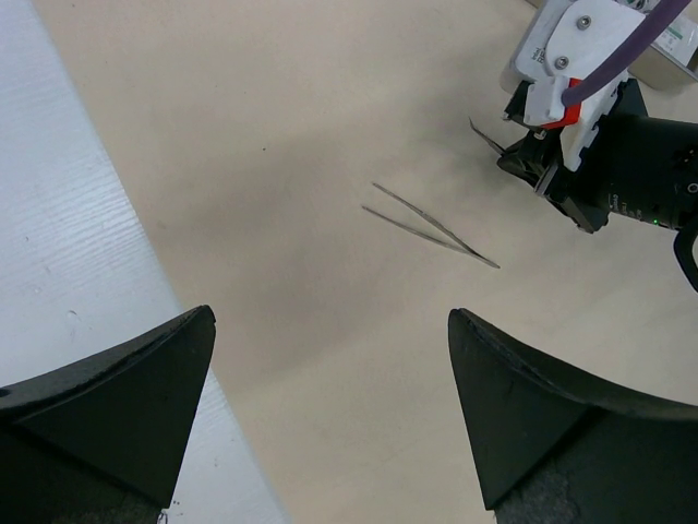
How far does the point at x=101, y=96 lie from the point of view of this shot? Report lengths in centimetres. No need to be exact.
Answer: About 27 cm
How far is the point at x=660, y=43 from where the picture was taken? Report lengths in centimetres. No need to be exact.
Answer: About 40 cm
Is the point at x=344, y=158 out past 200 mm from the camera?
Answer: Yes
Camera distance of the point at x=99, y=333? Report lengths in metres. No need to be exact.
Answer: About 0.29 m
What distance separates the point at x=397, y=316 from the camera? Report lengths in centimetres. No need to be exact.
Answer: About 36 cm
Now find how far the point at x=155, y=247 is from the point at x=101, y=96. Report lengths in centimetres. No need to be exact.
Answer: About 10 cm
